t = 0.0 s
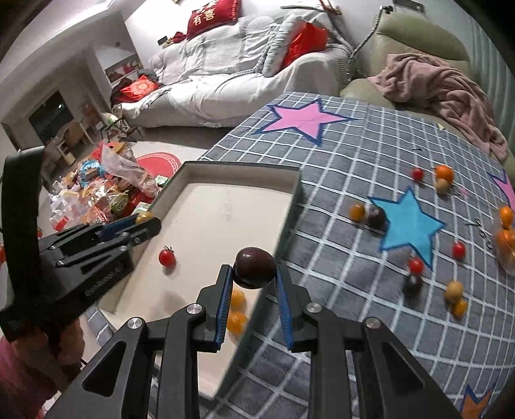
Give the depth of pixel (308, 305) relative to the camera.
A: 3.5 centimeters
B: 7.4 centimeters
B: 7.4 centimeters
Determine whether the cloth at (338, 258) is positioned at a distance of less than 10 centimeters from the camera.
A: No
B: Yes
A: No
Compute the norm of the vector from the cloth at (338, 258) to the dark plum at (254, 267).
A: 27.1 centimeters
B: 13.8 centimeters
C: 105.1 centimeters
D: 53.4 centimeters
B: 13.8 centimeters
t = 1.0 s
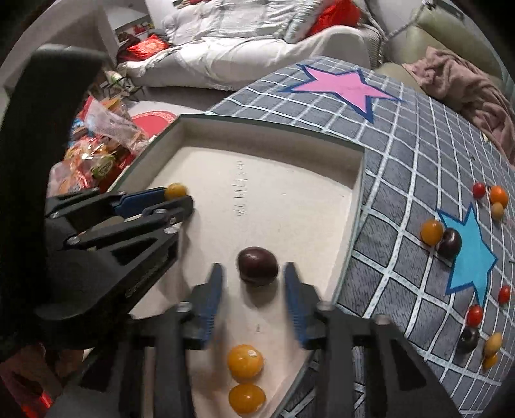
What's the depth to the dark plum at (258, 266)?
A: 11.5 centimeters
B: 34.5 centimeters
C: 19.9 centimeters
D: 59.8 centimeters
A: 11.5 centimeters
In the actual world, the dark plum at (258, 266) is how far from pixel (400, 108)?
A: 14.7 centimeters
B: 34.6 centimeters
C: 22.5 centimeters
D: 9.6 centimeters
B: 34.6 centimeters
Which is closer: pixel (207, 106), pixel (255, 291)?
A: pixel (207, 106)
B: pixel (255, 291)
B: pixel (255, 291)
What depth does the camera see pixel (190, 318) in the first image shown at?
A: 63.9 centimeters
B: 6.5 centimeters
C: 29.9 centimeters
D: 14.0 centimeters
B: 6.5 centimeters
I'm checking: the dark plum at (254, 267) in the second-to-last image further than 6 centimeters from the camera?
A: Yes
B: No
A: Yes
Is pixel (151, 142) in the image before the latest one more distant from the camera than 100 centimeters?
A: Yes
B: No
A: Yes
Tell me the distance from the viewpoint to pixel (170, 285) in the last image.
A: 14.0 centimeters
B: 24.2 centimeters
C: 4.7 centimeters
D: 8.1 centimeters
A: 14.0 centimeters
